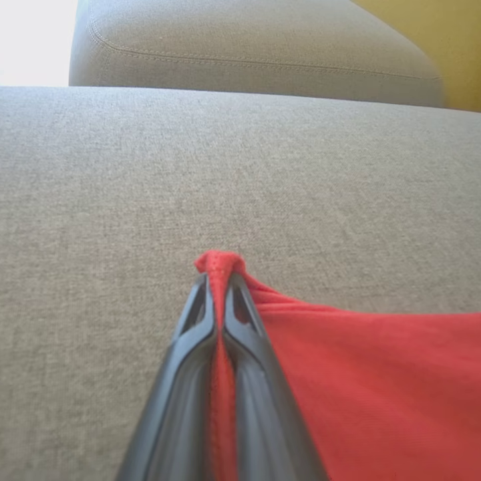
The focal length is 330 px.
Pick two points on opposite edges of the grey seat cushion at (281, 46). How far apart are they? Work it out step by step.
Real span ≈ 52.6 cm
Edge pixels: (74, 34), (424, 55)
Span in pixels = √((424 − 74)² + (55 − 34)²) = 351 px
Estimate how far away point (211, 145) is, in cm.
16.8
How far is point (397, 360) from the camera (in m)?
0.09
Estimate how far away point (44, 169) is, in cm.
14.0
